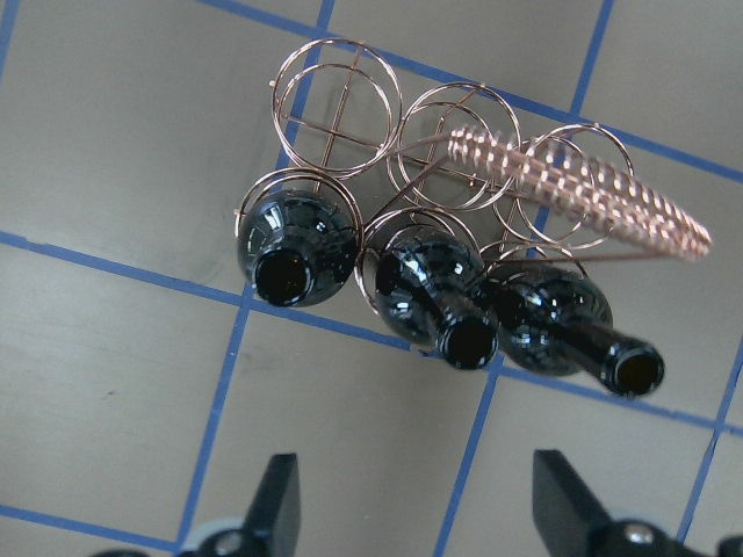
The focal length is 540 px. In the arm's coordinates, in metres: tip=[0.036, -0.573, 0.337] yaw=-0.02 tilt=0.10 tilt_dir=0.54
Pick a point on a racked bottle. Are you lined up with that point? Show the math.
Racked bottle: pixel (426, 269)
Spot straight below the gripper: (358, 329)
Offset right in the image ≈ 0.032 m
Offset up in the image ≈ 0.058 m
Image right, in the arm's axes = (cos(yaw), sin(yaw)) = (cos(-0.02), sin(-0.02)) = (1.000, -0.020)
Image up, in the arm's axes = (-sin(yaw), cos(yaw)) = (0.020, 1.000)
Move = offset right · image right + offset up · image up = 0.032 · (1.000, -0.020) + 0.058 · (0.020, 1.000) = (0.033, 0.057) m
New position = tip + move = (0.036, -0.573) + (0.033, 0.057) = (0.069, -0.516) m
Length of the move = √(0.033² + 0.057²) = 0.066 m
Lined up (within 0.02 m)? 0.066 ≥ 0.02, so no
